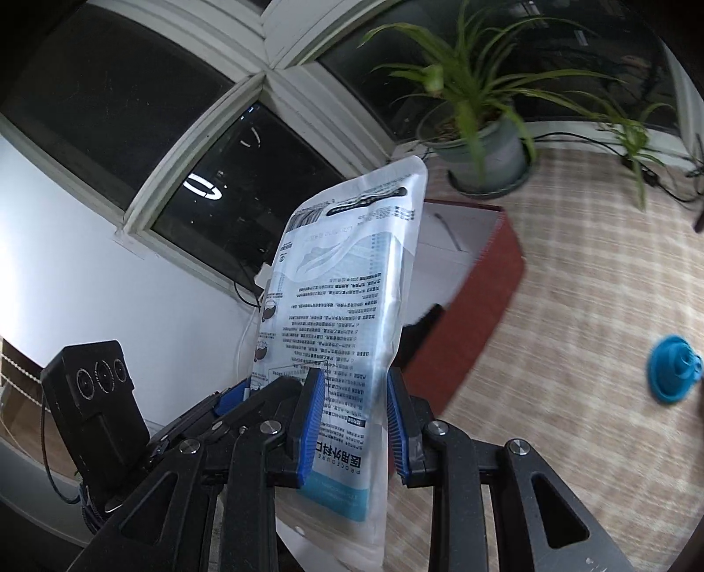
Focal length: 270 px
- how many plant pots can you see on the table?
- just one
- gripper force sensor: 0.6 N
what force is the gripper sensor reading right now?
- 0.6 N
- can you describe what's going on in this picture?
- a black gripper with blue pads is holding up a clear and blue plastic packet with chinese text on it. behind it there's a checked tablecloth with an open reddish box, a potted plant with long green leaves and a small blue object. dark windows with white frames run along the back, and another black robot part is on the left.
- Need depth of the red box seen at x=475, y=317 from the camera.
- From where the picture was taken, the red box seen at x=475, y=317 is about 0.225 m away.
